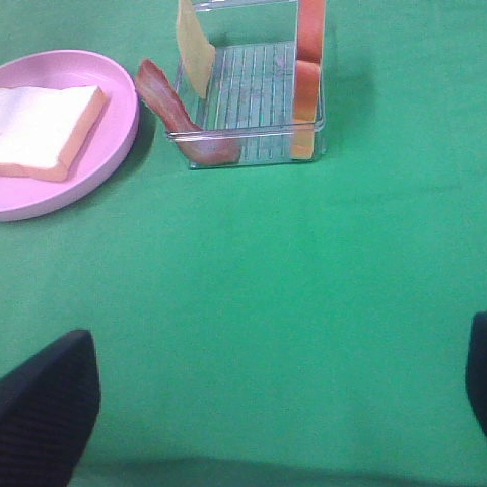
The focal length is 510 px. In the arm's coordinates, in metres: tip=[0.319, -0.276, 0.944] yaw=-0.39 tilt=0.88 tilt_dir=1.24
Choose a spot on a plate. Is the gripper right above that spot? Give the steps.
Plate: pixel (111, 141)
Spot straight below the gripper: (288, 452)
Error right in the image ≈ -0.156 m
Error up in the image ≈ 0.264 m
Image right, in the arm's axes = (cos(yaw), sin(yaw)) = (cos(-0.39), sin(-0.39)) = (0.925, -0.380)
Image up, in the arm's axes = (-sin(yaw), cos(yaw)) = (0.380, 0.925)
Move = error right × image right + error up × image up = -0.156 × (0.925, -0.380) + 0.264 × (0.380, 0.925) = (-0.044, 0.303) m
Target = tip + move = (0.319, -0.276) + (-0.044, 0.303) = (0.275, 0.027) m
Distance to move = √((-0.044)² + 0.303²) = 0.306 m
Lined up (within 0.02 m)? 0.306 ≥ 0.02, so no
